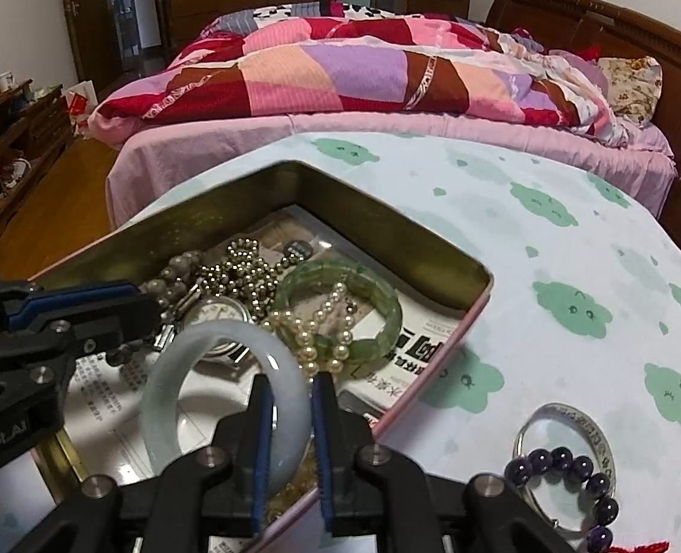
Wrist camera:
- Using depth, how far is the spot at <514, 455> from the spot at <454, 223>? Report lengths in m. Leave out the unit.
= 0.170
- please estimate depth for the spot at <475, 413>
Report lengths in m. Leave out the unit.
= 0.162
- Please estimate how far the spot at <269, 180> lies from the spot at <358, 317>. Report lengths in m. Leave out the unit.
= 0.101
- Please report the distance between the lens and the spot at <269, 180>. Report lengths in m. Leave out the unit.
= 0.223
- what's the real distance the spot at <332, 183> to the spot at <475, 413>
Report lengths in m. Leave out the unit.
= 0.148
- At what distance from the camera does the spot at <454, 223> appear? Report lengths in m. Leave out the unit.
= 0.265
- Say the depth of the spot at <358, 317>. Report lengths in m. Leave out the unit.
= 0.195
